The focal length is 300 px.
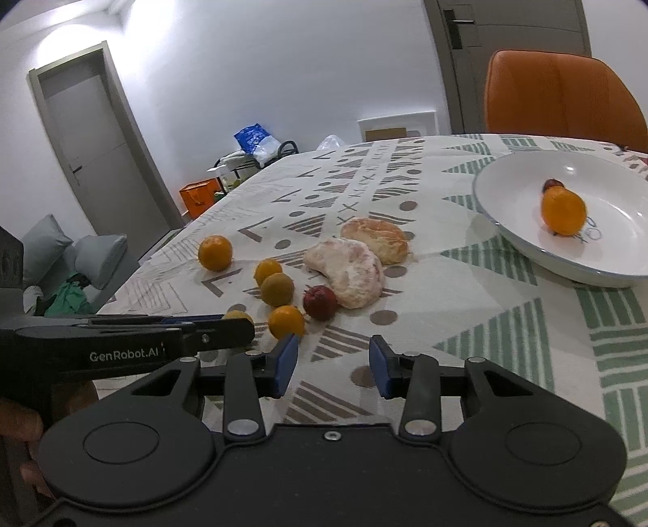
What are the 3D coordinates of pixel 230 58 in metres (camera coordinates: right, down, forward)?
(-0.701, -1.437, 1.633)

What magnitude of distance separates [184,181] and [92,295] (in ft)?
5.359

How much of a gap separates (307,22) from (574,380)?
195.6cm

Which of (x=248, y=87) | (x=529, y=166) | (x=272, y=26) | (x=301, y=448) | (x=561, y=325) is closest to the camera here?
(x=301, y=448)

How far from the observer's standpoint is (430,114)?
4.786 ft

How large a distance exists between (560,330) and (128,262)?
1.756 m

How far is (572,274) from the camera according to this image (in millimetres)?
147

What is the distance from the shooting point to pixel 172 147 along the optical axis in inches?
91.53

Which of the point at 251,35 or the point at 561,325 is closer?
the point at 561,325

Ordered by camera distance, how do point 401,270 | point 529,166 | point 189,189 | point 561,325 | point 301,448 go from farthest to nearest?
point 189,189
point 529,166
point 401,270
point 561,325
point 301,448

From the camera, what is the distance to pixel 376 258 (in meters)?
0.227

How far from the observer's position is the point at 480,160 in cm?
34.7

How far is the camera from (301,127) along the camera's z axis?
1.829m

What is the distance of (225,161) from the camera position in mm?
1933

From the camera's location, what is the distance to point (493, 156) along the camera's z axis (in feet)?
1.139

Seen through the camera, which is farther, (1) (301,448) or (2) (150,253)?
(2) (150,253)

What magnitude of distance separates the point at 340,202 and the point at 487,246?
17.3 cm

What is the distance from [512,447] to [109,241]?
5.969ft

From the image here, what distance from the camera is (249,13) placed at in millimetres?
1371

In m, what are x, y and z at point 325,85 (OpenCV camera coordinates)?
(-0.042, -1.098, 1.591)

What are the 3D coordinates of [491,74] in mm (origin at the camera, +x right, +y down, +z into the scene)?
(368, -449, 524)

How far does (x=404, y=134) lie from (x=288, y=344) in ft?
5.619

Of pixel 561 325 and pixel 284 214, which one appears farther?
pixel 284 214
